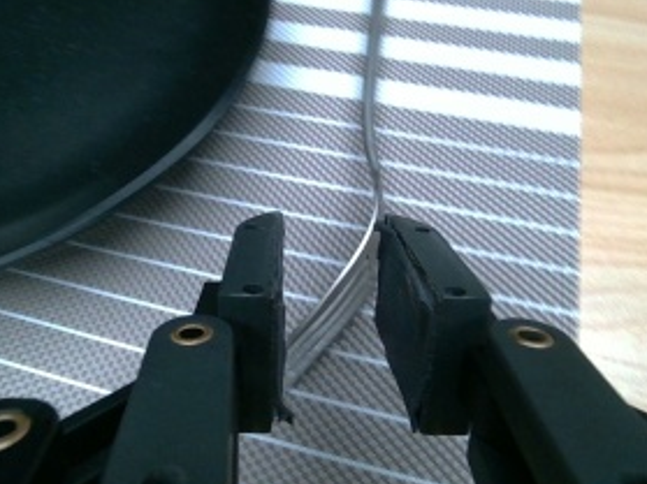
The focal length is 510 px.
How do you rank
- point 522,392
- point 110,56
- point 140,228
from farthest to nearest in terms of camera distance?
point 110,56, point 140,228, point 522,392

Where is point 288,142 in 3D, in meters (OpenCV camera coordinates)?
(-0.012, -0.033, 0.166)

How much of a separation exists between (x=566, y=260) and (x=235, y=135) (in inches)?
4.27

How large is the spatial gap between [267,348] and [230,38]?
0.121 meters

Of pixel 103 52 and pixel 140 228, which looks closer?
pixel 140 228

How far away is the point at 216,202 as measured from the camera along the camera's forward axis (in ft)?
0.508

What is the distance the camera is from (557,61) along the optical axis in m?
0.184

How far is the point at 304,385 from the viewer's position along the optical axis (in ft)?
0.423

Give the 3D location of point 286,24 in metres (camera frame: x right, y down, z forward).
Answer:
(-0.015, -0.084, 0.193)

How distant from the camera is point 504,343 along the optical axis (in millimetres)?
68

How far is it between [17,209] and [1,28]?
0.092 m

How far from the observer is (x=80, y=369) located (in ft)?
0.426

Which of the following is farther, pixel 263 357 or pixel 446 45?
pixel 446 45

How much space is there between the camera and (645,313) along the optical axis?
140 millimetres

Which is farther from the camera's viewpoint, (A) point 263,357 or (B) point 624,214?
(B) point 624,214

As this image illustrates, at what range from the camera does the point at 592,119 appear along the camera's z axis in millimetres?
172

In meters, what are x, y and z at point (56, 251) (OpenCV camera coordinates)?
(-0.080, 0.003, 0.146)

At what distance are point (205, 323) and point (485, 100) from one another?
0.139 m

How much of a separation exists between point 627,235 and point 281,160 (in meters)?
0.105

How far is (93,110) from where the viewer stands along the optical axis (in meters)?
0.161

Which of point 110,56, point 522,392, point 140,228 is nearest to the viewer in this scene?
point 522,392

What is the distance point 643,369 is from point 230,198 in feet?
0.399

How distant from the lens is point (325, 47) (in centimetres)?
18.7
